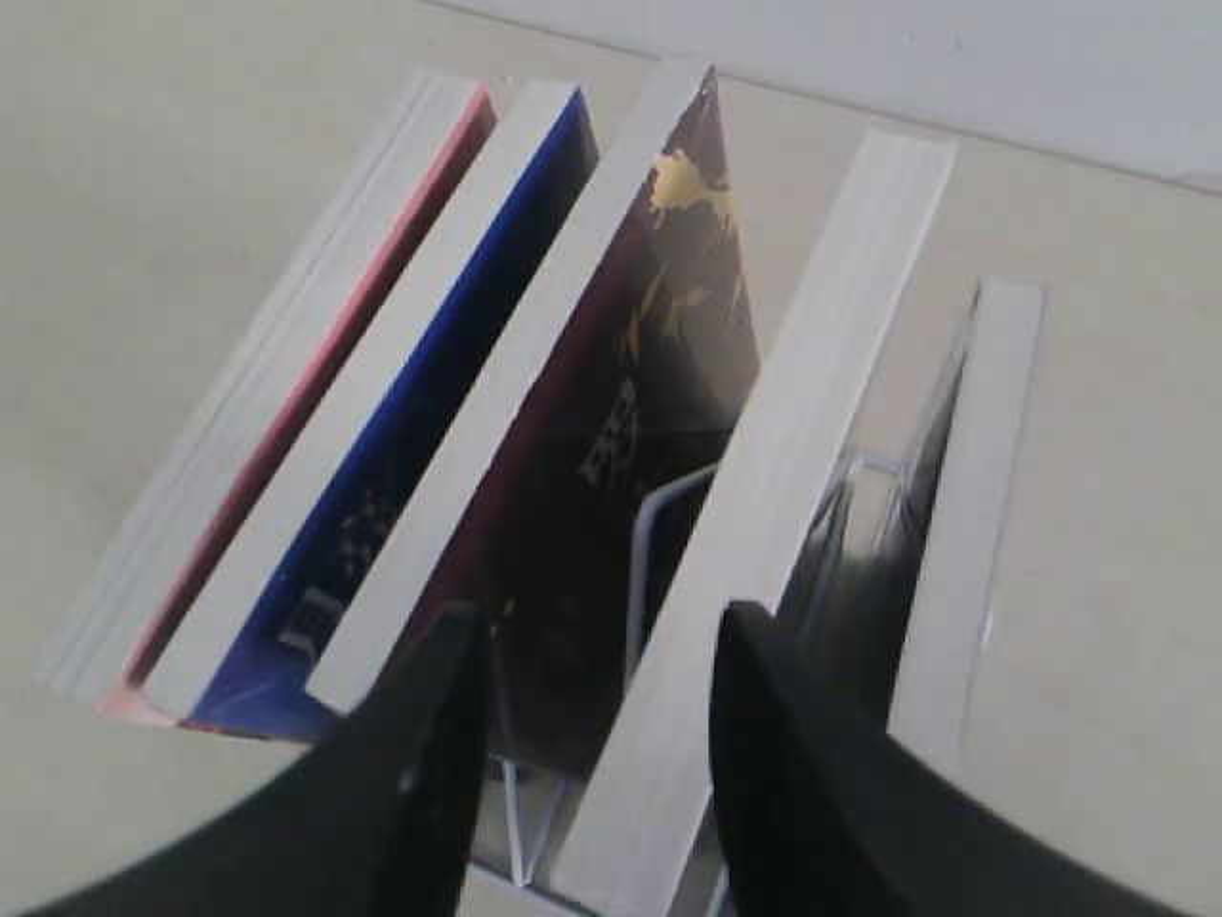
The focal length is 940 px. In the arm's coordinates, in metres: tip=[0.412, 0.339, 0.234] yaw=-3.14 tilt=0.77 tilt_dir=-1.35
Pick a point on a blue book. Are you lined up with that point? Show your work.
Blue book: pixel (413, 402)
Where the gripper would land, going straight down: (634, 693)
Error right in the image ~ -0.047 m
Error up in the image ~ 0.058 m
Image right, in the arm's axes = (cos(yaw), sin(yaw)) = (cos(-3.14), sin(-3.14)) = (-1.000, -0.002)
Image up, in the arm's axes = (-sin(yaw), cos(yaw)) = (0.002, -1.000)
Move = error right * image right + error up * image up = -0.047 * (-1.000, -0.002) + 0.058 * (0.002, -1.000) = (0.047, -0.058) m
New position = tip + move = (0.412, 0.339) + (0.047, -0.058) = (0.459, 0.281) m
Length of the move = sqrt(0.047**2 + (-0.058)**2) = 0.075 m
Lined up (within 0.02 m)? 0.075 >= 0.02, so no
